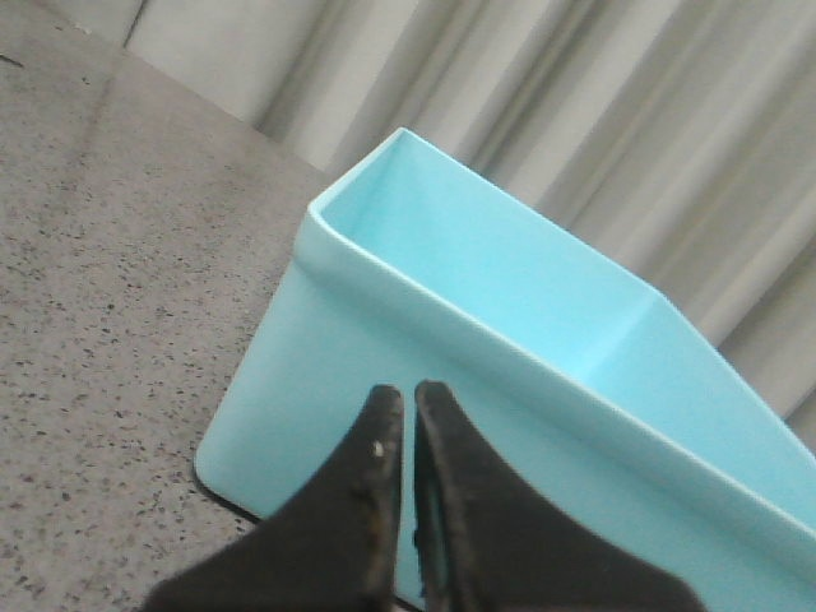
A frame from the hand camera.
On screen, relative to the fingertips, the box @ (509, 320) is higher.
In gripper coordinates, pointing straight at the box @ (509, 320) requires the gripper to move down.
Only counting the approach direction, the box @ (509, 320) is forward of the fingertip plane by 0.343 meters.
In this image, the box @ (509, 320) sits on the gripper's right.
